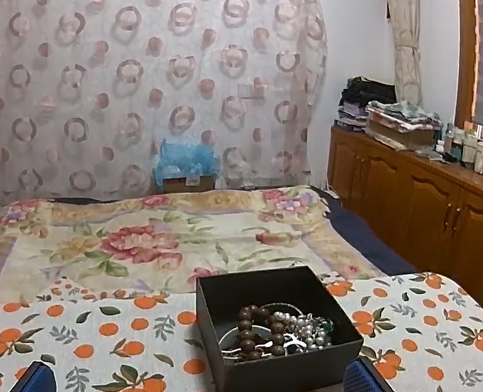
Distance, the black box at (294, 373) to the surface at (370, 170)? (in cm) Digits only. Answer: 193
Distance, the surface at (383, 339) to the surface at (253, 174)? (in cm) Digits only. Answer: 197
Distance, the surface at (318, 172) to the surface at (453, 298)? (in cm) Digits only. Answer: 206
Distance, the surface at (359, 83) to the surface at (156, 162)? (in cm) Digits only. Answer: 138
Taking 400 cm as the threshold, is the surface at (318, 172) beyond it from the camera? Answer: no
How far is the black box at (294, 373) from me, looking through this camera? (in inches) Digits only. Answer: 11
